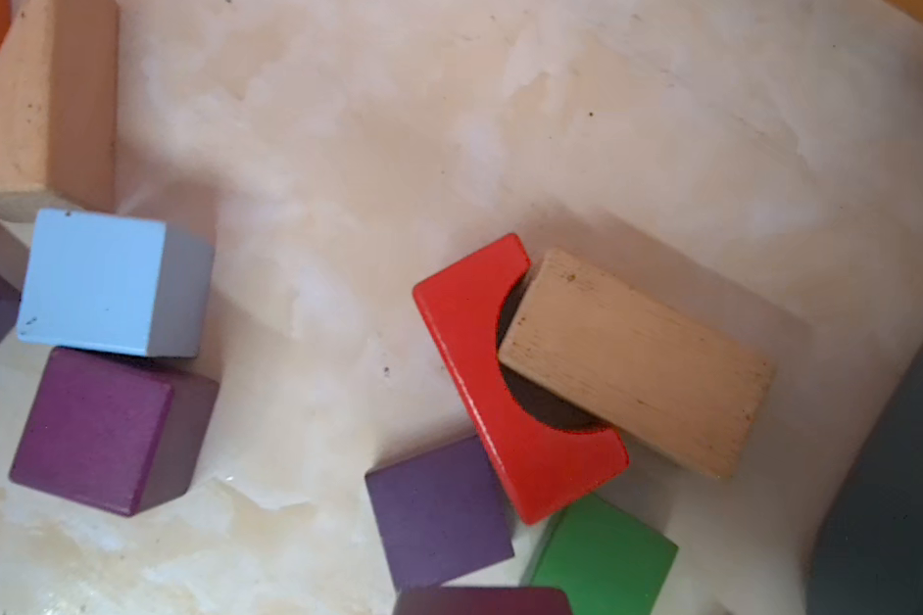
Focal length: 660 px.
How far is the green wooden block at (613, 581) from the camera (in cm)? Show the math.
Physical size: about 3.1 cm
Opposite edges: (542, 545), (655, 603)
Size in the image = sqrt((655 - 542)^2 + (603 - 545)^2) = 127 px
Depth = focal length * physical size / size in the image = 660 * 3.1 / 127 = 16.1 cm
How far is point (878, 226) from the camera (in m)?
0.191
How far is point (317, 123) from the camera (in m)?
0.187
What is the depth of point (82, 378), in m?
0.148
